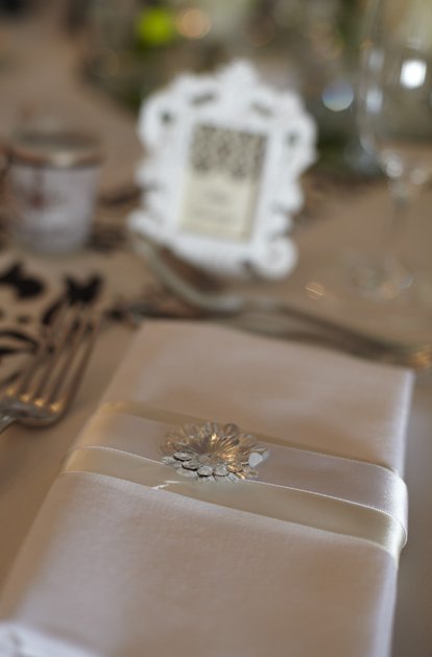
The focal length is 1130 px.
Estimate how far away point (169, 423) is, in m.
0.432
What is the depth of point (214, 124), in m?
0.608
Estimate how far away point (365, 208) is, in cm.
75.0
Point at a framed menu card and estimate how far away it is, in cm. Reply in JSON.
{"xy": [223, 171], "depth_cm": 61.4}
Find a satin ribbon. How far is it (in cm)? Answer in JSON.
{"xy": [269, 493], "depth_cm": 40.4}
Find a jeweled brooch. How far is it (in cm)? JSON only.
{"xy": [213, 452], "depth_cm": 41.6}
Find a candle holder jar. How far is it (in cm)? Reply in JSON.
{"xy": [52, 189], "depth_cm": 58.5}
